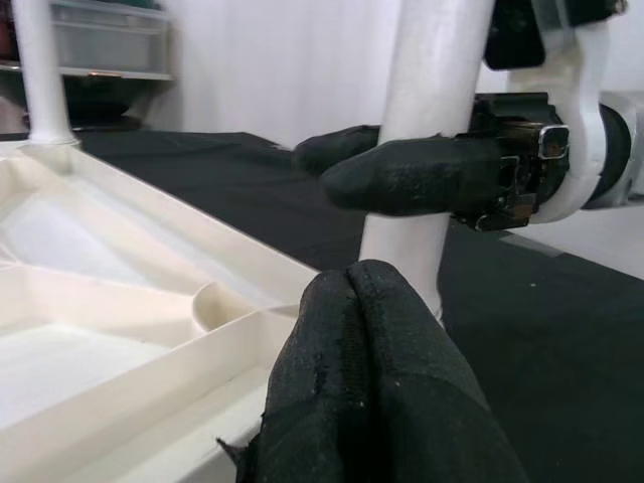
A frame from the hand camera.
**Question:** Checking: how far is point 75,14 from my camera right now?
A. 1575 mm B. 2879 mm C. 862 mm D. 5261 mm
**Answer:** C.

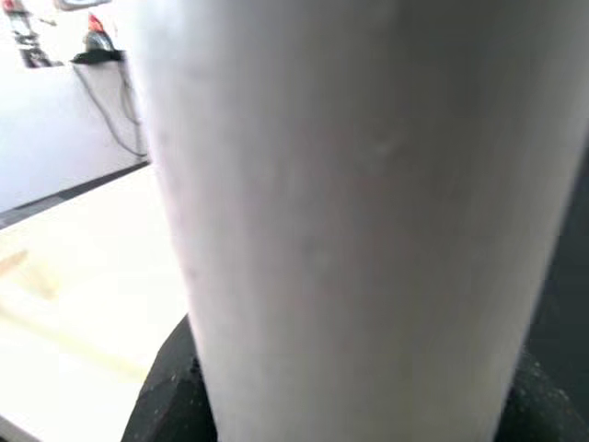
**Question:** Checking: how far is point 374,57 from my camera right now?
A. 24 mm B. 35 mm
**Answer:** B.

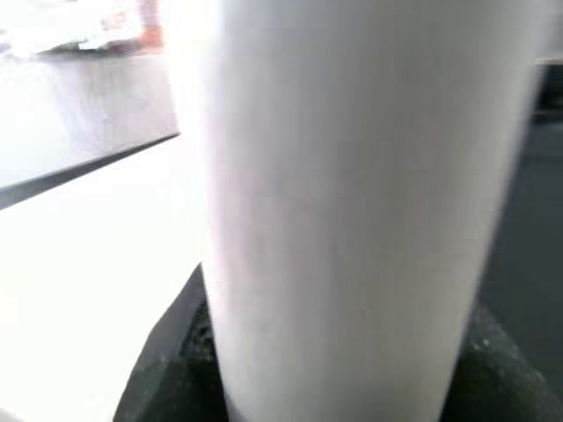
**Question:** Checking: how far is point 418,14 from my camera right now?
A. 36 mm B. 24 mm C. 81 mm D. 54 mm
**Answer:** A.

